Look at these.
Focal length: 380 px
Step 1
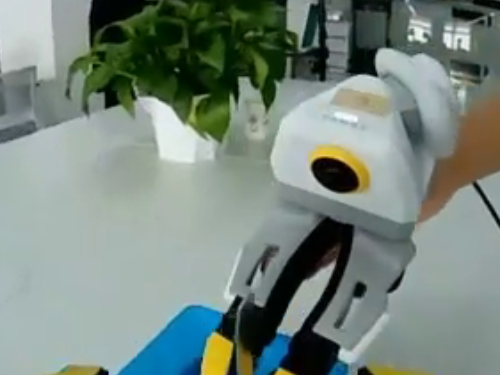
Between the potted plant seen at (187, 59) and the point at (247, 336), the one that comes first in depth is the point at (247, 336).
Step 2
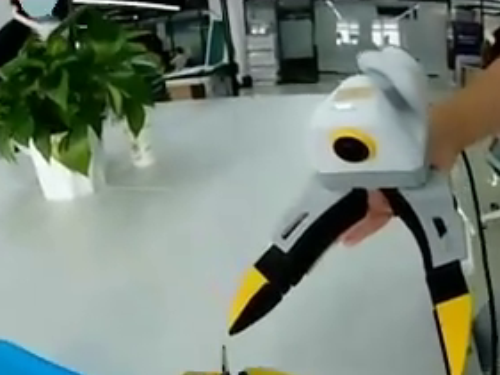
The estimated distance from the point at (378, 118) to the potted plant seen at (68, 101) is 16.8 in.
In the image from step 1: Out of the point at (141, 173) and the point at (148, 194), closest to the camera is the point at (148, 194).
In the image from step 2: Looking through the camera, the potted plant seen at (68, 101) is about 18.5 in away.
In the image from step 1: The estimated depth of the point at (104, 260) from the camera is 15.7 in.
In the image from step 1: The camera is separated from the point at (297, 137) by 6.2 in.
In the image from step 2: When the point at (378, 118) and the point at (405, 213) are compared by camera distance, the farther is the point at (405, 213).
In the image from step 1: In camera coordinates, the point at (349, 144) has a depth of 5.8 in.
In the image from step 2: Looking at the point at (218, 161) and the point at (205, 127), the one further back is the point at (205, 127).
